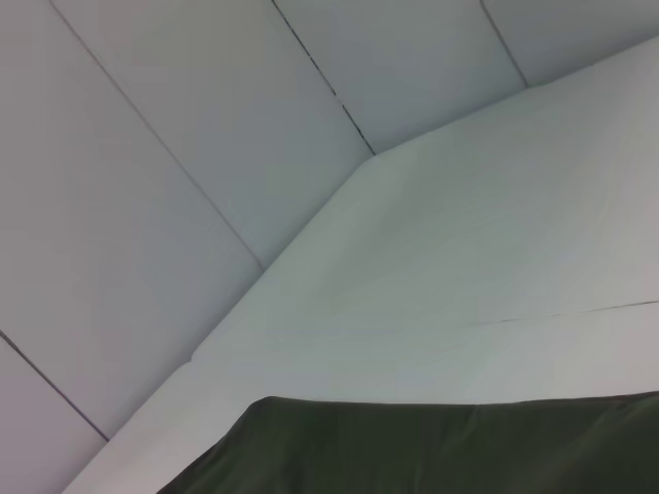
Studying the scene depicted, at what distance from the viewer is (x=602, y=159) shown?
2.180ft

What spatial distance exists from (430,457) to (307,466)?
0.129 m

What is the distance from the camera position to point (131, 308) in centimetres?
96.5

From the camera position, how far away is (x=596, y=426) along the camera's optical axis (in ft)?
1.232

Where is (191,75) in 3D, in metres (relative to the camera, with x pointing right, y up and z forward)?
(-0.246, 0.298, 1.072)

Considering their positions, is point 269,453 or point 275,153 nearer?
point 269,453

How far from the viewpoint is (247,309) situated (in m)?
0.999

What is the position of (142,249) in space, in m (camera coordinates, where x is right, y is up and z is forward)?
(-0.303, 0.000, 0.988)

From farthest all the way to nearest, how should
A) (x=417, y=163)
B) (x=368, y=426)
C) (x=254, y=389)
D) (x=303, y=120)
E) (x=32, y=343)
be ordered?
(x=303, y=120) > (x=417, y=163) > (x=32, y=343) > (x=254, y=389) > (x=368, y=426)

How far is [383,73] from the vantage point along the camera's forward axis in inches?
46.25

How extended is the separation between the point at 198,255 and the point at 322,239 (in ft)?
0.692

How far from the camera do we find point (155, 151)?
1.020m

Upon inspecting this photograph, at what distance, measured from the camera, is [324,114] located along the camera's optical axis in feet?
4.144

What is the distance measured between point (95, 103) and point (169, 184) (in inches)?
6.47

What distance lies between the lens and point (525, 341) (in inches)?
19.28

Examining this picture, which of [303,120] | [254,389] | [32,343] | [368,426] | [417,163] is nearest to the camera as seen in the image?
[368,426]

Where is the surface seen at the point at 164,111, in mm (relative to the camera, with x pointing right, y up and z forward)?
(-282, 228, 1035)

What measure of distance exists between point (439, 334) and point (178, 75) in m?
0.707

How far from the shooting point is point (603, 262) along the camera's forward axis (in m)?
0.511

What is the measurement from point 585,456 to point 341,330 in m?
0.378

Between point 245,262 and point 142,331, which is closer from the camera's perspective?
point 142,331

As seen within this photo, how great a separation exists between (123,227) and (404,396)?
60.9cm

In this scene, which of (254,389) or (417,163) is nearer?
(254,389)
